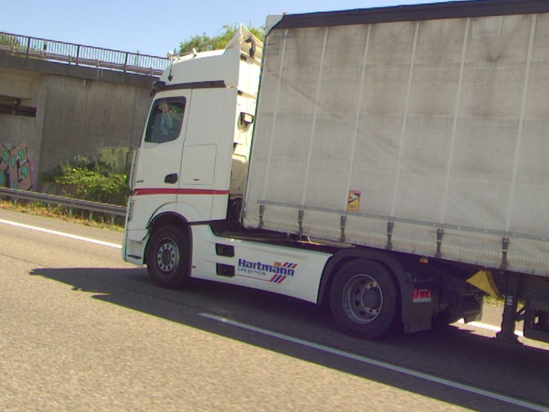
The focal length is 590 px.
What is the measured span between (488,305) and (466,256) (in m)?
0.67

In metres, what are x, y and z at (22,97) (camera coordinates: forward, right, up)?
(32.85, -12.46, 5.28)

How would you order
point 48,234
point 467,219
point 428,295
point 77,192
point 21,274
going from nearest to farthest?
point 467,219 < point 428,295 < point 21,274 < point 48,234 < point 77,192

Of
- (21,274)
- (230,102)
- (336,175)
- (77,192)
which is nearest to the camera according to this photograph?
(336,175)

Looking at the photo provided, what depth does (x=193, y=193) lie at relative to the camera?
31.0ft

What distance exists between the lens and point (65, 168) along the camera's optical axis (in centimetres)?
3033

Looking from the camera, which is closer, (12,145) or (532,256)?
(532,256)

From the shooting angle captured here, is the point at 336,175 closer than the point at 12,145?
Yes

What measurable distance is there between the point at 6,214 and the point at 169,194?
51.2 feet

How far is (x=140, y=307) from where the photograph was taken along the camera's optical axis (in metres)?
7.98

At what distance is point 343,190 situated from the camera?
7.49 meters

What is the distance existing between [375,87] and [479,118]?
1.50 metres

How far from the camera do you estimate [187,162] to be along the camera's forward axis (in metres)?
9.61

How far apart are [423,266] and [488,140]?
1.59m

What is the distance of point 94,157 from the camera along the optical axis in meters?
31.2

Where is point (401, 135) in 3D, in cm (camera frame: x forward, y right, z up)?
(703, 154, 83)

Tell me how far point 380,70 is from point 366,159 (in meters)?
1.09

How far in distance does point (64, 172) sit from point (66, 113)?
3090 millimetres

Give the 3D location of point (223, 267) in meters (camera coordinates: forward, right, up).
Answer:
(8.80, -0.71, -0.86)

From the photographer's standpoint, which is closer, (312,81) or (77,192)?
(312,81)

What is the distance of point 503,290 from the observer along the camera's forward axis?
6771 millimetres

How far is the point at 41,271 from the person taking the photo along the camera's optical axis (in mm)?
10278

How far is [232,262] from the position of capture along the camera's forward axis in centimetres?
866
